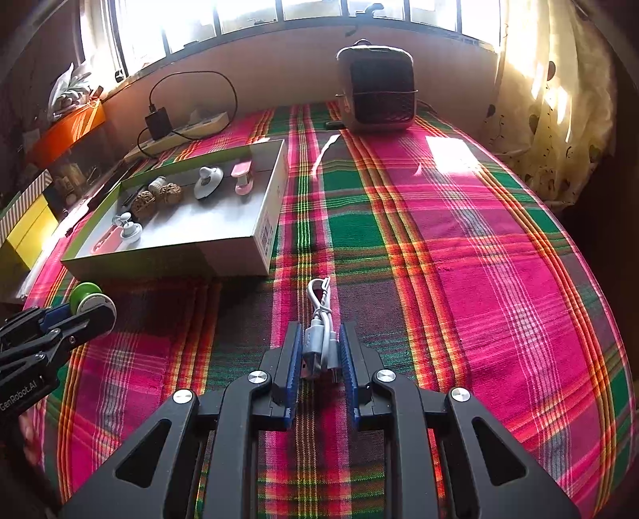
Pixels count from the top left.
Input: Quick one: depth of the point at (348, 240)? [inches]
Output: Approximately 6.8 in.
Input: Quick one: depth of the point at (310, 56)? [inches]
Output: Approximately 15.2 in.
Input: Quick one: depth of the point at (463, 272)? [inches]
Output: Approximately 5.7 in.
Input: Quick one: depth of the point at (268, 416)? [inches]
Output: Approximately 2.5 in.
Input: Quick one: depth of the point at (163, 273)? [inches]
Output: Approximately 6.3 in.
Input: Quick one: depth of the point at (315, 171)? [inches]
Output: Approximately 9.6 in.
